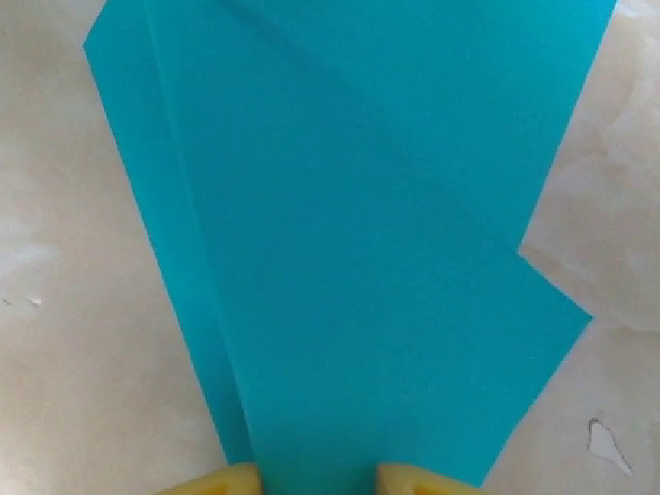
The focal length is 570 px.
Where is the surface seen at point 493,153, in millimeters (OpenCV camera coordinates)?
(35, -20, 124)

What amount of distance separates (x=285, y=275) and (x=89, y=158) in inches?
1.67

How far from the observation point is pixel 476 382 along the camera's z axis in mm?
119

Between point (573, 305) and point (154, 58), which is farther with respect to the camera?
point (573, 305)

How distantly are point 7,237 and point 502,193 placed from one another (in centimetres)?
9.8

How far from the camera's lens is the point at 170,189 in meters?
0.106

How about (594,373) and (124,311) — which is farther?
(594,373)

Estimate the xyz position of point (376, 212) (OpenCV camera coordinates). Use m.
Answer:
(0.009, -0.007, 0.115)

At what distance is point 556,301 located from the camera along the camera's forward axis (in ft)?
0.421

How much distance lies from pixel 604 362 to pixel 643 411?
0.053 ft

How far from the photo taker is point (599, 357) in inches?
5.16

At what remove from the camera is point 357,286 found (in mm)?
113

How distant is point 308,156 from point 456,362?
0.052m

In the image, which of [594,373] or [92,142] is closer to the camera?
[92,142]

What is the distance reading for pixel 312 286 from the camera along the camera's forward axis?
11.0 centimetres

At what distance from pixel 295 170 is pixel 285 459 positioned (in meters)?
0.054

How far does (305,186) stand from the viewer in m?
0.112

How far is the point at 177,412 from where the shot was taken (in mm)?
106

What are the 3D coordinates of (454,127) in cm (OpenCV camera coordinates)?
(2.6, -2.5, 12.1)

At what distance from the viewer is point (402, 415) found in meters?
0.112
